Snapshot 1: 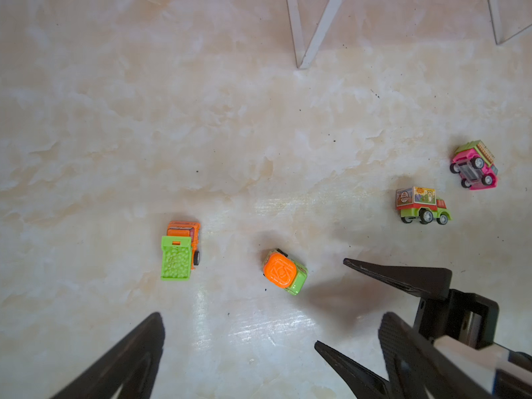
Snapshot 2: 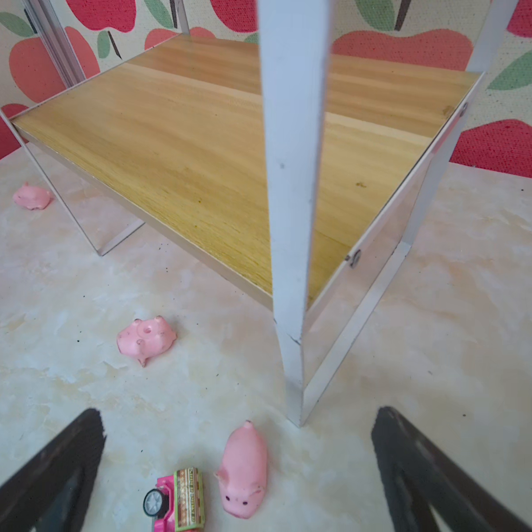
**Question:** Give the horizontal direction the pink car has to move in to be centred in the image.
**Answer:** right

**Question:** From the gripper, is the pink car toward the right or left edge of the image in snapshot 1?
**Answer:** right

